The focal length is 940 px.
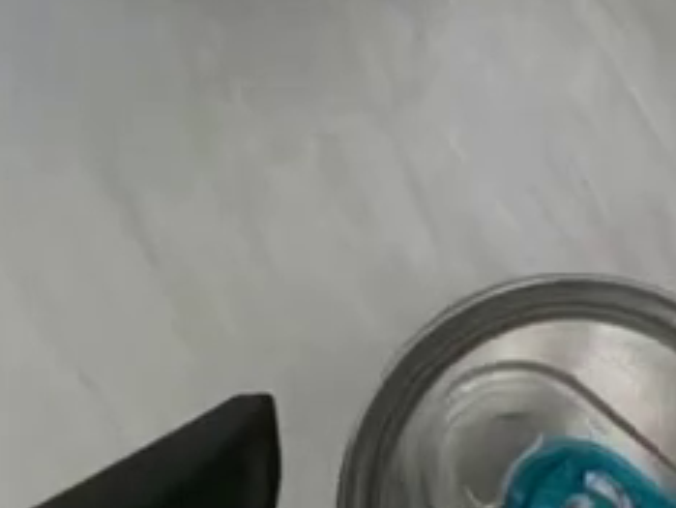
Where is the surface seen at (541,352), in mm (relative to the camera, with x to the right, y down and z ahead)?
(52, 25, 234)

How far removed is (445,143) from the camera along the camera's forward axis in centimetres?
24.3

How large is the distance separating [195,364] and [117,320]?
0.90 inches

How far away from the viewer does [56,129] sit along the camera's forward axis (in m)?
0.256

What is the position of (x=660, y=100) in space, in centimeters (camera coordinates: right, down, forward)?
(8.4, -4.0, 23.7)

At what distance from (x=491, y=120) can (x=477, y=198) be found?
21 mm

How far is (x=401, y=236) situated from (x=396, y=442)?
5.2 centimetres

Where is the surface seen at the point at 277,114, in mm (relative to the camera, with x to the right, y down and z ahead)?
(-15, -36, 249)

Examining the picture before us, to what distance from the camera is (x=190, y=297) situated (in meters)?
0.247

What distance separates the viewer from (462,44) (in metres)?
0.244

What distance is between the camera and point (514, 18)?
243mm

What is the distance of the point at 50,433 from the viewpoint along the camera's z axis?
24.9 centimetres

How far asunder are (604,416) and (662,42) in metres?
0.099

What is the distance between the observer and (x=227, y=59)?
0.826 feet

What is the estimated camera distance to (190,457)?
8.6 centimetres

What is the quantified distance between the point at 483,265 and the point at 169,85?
0.306 ft

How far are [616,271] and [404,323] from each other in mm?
56

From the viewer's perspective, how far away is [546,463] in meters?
0.232
